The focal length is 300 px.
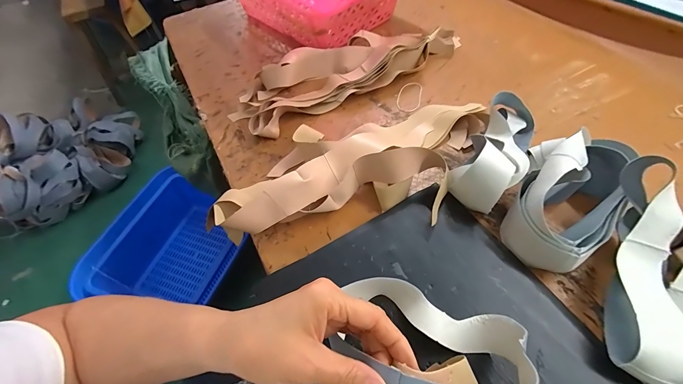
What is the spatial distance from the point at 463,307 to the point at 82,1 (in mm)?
1853

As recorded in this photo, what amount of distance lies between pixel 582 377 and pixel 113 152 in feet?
5.615

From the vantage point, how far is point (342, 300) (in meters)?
0.218

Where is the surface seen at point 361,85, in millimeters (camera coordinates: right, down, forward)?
(39, -216, 606)

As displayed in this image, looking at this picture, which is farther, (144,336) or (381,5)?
(381,5)

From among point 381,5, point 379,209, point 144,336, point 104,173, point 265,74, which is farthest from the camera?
point 104,173

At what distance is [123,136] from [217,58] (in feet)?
3.236

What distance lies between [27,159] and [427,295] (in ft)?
5.307

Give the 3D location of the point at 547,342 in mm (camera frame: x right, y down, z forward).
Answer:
(229, 167, 334)

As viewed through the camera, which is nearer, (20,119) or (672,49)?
(672,49)

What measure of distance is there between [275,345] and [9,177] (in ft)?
5.063

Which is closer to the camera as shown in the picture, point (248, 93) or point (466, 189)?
point (466, 189)

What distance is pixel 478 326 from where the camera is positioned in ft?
1.110

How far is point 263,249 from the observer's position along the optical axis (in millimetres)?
438

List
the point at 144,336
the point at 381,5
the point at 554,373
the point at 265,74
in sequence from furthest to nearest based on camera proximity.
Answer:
1. the point at 381,5
2. the point at 265,74
3. the point at 554,373
4. the point at 144,336

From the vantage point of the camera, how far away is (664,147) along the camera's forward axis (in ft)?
1.672

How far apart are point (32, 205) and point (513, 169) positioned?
62.77 inches

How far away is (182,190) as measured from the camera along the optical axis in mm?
1226

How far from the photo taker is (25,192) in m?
1.139

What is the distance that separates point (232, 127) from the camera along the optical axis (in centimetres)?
59.1

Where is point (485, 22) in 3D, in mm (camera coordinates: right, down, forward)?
(351, -413, 732)

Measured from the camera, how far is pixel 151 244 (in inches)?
46.53

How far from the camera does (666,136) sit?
20.64 inches
